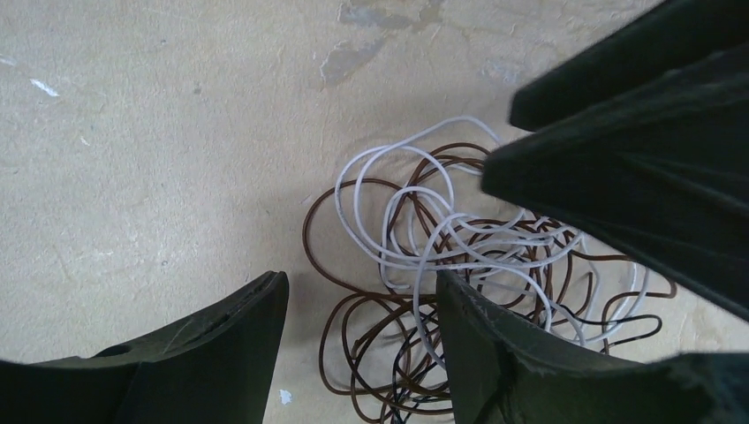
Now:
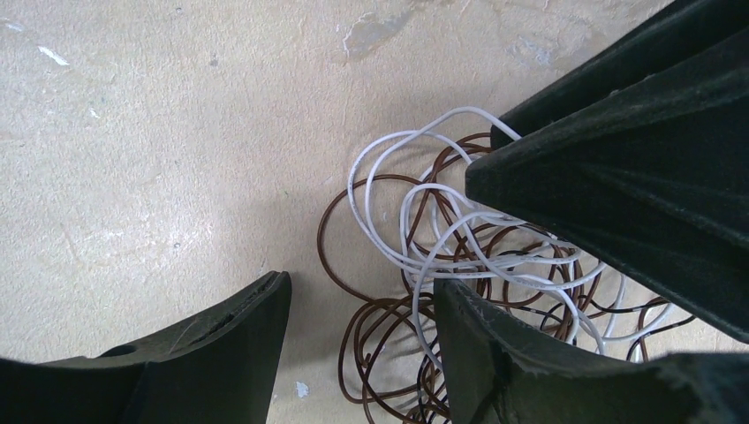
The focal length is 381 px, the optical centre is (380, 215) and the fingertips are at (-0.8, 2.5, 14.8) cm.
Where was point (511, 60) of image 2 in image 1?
[481, 82]
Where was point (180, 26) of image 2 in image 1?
[165, 57]
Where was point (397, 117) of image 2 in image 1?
[372, 137]
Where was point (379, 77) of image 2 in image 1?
[354, 101]
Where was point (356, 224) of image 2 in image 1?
[341, 232]
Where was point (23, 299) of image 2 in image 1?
[17, 318]
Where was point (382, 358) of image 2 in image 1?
[368, 350]
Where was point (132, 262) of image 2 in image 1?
[121, 280]
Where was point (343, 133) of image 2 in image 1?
[321, 155]
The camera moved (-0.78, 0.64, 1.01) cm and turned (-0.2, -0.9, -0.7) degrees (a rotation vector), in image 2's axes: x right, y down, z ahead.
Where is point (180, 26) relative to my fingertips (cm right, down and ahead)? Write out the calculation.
Same point in image 1: (165, 57)
Lens distortion: small
With the camera's turn undone = (165, 57) rotated by (0.2, 0.9, 0.7) degrees = (174, 54)
Shift in y = 54 - 26 = 28 px
Pixels from centre = 54 - 215 = -161 px
Depth = (focal length · move down - pixels from centre · move ahead) / shift = (381 · 0.64 - (-161) · 1.01) / 28 = (243.84 - (-162.61)) / 28 = 406.45 / 28 = 14.5 cm
Right of the camera = (x - centre x) · depth / focal length = (180 - 380) · 14.5 / 381 = -7.6 cm
Down from the camera = (y - centre y) · depth / focal length = (26 - 215) · 14.5 / 381 = -7.2 cm
From the fingertips = (right, down, depth) - fingertips = (-7.6, -7.2, 14.5) - (-0.8, 2.5, 14.8) = (-6.8, -9.7, -0.3) cm
Between the fingers? no
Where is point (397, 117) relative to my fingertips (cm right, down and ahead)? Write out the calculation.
Same point in image 1: (372, 137)
Lens distortion: small
With the camera's turn undone = (372, 137) rotated by (0.2, 0.9, 0.7) degrees = (379, 136)
Shift in y = 136 - 117 = 19 px
Pixels from centre = 136 - 215 = -79 px
Depth = (focal length · move down - pixels from centre · move ahead) / shift = (381 · 0.64 - (-79) · 1.01) / 19 = (243.84 - (-79.79)) / 19 = 323.63 / 19 = 17.0 cm
Right of the camera = (x - centre x) · depth / focal length = (397 - 380) · 17.0 / 381 = 0.8 cm
Down from the camera = (y - centre y) · depth / focal length = (117 - 215) · 17.0 / 381 = -4.4 cm
From the fingertips = (right, down, depth) - fingertips = (0.8, -4.4, 17.0) - (-0.8, 2.5, 14.8) = (1.6, -6.9, 2.2) cm
Between the fingers? no
